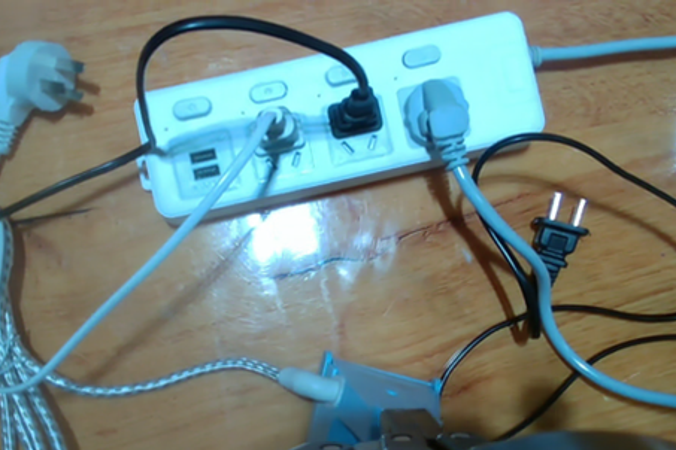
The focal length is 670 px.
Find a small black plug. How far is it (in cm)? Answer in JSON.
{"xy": [558, 236], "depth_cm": 37.2}
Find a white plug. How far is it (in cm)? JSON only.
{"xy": [35, 75], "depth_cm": 36.6}
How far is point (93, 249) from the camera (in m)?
0.391
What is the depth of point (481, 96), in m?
0.363
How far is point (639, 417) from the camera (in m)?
0.382
